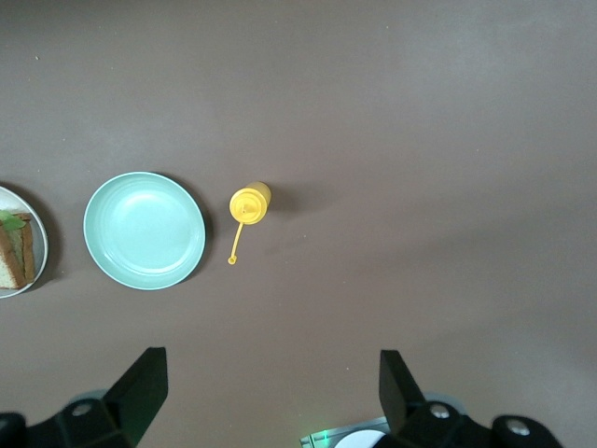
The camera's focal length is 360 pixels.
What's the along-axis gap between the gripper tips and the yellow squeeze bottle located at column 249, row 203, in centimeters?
30.3

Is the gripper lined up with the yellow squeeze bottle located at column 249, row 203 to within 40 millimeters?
nope

